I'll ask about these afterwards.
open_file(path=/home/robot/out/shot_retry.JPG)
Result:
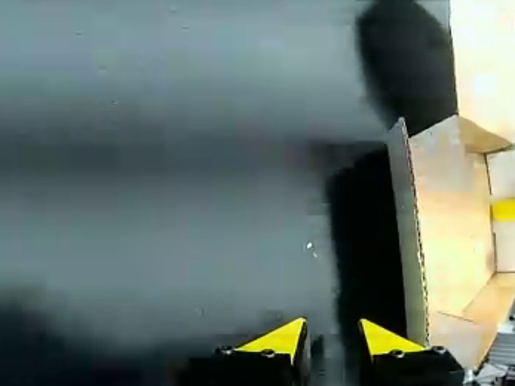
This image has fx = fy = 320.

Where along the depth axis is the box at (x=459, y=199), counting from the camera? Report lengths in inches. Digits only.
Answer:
8.2
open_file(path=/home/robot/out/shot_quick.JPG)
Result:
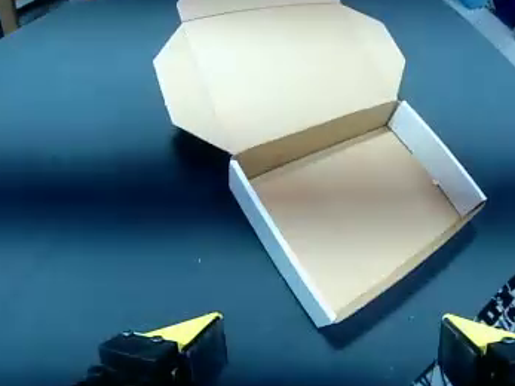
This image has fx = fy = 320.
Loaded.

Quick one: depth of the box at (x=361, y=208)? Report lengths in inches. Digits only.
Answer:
10.6
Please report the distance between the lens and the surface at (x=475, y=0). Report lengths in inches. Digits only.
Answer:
97.8
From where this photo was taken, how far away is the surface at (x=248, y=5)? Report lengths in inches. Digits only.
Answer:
10.6
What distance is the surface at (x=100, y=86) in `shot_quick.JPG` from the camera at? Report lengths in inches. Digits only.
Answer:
12.5
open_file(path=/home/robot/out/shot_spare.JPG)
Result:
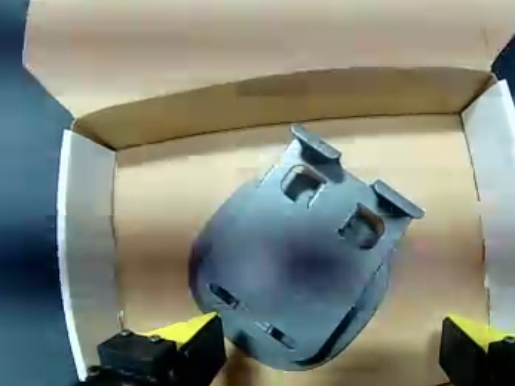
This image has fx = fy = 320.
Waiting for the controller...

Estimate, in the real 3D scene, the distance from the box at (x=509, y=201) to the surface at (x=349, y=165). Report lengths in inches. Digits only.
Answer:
2.8
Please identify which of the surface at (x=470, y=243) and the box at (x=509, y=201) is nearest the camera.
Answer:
box at (x=509, y=201)
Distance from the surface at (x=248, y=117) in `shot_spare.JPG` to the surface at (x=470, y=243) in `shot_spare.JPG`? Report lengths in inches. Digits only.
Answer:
4.6
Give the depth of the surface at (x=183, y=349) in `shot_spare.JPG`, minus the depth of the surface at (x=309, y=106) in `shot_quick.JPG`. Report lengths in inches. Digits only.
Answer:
-7.1
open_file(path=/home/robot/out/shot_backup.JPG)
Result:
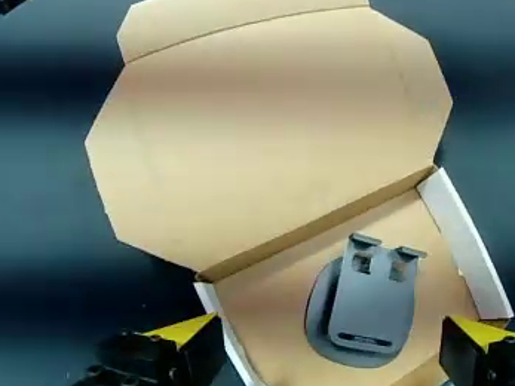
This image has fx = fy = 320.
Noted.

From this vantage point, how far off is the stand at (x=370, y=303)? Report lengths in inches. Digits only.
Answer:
7.7
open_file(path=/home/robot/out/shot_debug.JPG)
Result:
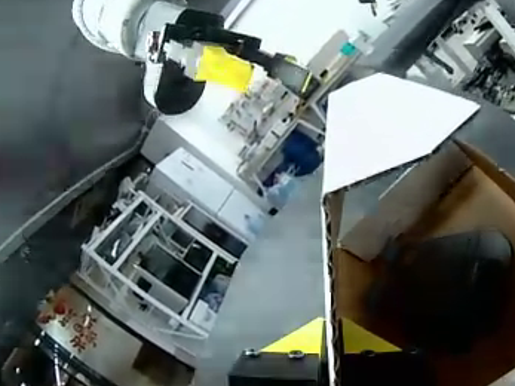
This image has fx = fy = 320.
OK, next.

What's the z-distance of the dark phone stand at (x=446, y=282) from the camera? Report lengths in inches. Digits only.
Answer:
5.7
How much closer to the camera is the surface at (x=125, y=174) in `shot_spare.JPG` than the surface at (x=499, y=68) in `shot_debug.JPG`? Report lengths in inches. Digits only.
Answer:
49.0
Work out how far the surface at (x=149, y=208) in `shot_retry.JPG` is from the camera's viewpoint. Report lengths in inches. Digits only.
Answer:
3.4
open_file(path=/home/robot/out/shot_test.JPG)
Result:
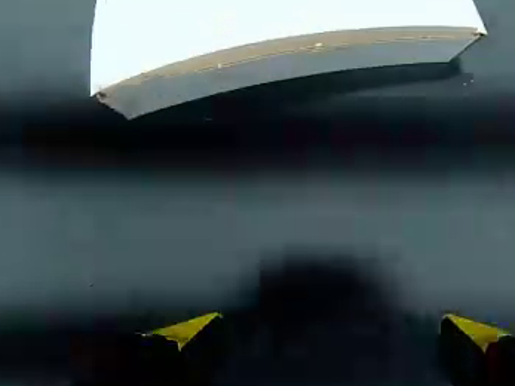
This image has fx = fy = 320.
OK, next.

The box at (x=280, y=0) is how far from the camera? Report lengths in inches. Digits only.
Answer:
4.7
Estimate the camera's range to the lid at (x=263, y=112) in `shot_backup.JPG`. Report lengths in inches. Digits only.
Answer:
7.5
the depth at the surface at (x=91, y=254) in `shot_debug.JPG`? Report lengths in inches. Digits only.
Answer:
110.6
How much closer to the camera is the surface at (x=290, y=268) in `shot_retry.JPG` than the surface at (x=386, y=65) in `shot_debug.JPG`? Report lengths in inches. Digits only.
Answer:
39.5
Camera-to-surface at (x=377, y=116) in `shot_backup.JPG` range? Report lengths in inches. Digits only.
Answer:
7.9
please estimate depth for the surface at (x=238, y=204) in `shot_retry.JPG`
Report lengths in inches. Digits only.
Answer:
4.1
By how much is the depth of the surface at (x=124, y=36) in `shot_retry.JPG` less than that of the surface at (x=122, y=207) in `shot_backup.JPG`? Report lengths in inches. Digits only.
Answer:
3.4
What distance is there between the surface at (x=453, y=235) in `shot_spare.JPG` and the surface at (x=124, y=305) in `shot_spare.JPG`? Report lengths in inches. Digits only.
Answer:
6.5
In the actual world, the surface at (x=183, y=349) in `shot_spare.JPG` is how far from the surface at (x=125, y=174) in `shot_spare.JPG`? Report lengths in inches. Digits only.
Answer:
4.1
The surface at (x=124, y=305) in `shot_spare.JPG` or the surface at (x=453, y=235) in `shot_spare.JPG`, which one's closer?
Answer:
surface at (x=453, y=235) in `shot_spare.JPG`
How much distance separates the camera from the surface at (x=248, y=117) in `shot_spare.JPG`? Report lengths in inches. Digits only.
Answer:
5.5
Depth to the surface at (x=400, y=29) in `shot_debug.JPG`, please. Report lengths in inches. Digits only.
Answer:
50.4
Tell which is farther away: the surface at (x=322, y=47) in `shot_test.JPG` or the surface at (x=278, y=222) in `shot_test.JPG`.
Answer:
surface at (x=278, y=222) in `shot_test.JPG`
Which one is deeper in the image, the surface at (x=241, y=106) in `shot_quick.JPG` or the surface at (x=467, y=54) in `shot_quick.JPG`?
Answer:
surface at (x=467, y=54) in `shot_quick.JPG`
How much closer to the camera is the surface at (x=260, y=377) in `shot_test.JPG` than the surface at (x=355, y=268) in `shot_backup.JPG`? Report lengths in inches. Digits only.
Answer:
2.2
